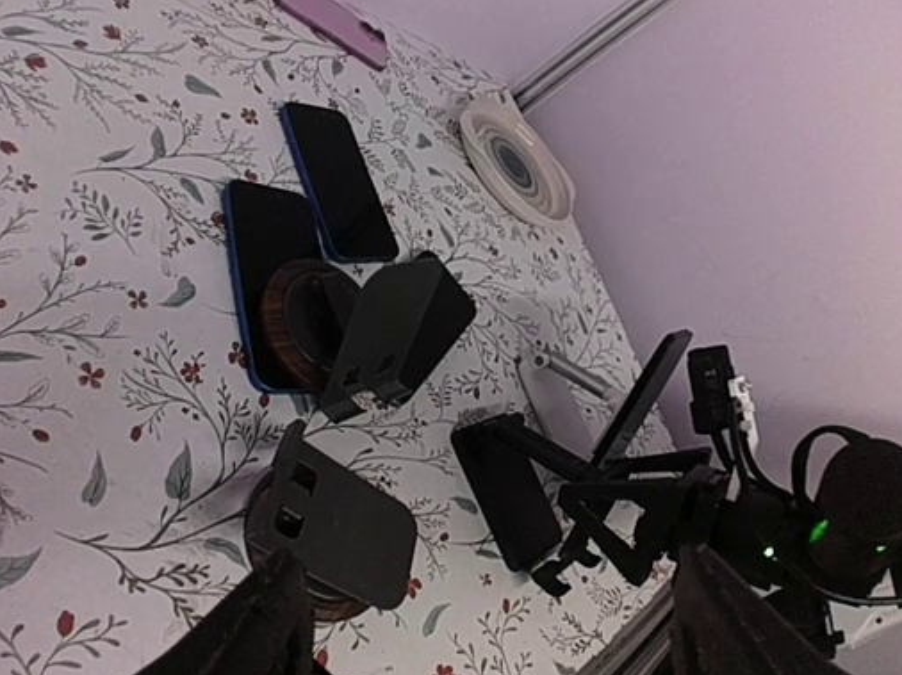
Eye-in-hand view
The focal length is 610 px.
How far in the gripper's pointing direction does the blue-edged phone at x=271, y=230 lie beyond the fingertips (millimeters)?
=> 292 millimetres.
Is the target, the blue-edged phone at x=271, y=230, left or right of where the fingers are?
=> Left.
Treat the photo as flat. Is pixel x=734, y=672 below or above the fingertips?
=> Below.
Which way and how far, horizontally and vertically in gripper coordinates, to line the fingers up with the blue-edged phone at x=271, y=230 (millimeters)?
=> Left: 144 millimetres and down: 50 millimetres.
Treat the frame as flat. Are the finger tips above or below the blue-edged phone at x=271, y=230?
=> Below.
